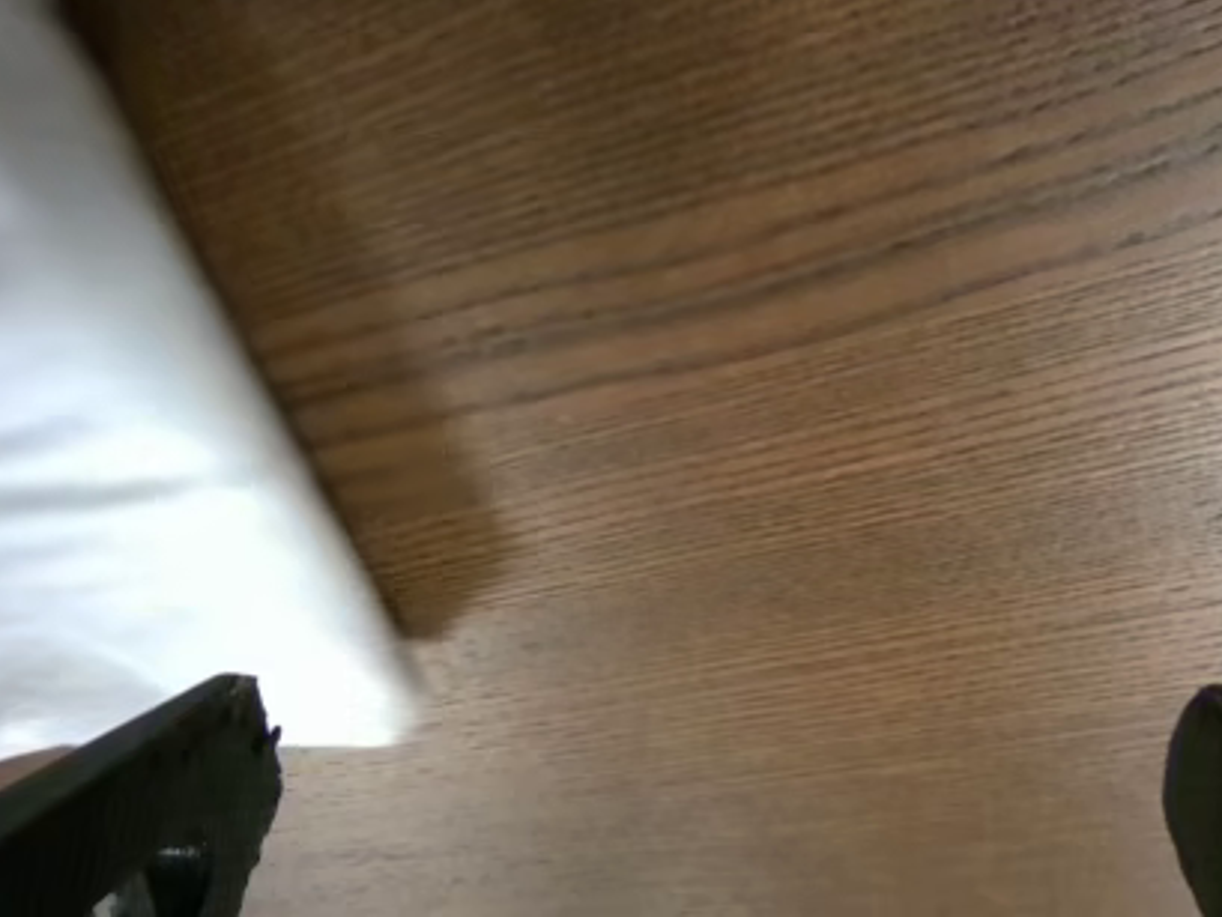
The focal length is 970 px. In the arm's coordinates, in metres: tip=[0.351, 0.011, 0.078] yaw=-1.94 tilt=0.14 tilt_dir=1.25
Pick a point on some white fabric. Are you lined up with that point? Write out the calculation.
White fabric: at (61, 545)
Going straight down, the gripper lands at: (792, 365)
Offset right in the image ≈ -0.164 m
Offset up in the image ≈ -0.056 m
Image right, in the arm's axes = (cos(yaw), sin(yaw)) = (cos(-1.94), sin(-1.94)) = (-0.361, -0.933)
Image up, in the arm's axes = (-sin(yaw), cos(yaw)) = (0.933, -0.361)
Move = offset right · image right + offset up · image up = -0.164 · (-0.361, -0.933) + (-0.056) · (0.933, -0.361) = (0.007, 0.173) m
Goal = tip + move = (0.351, 0.011) + (0.007, 0.173) = (0.358, 0.184) m
Length of the move = √(0.007² + 0.173²) = 0.173 m
Lined up (within 0.02 m)? 0.173 ≥ 0.02, so no
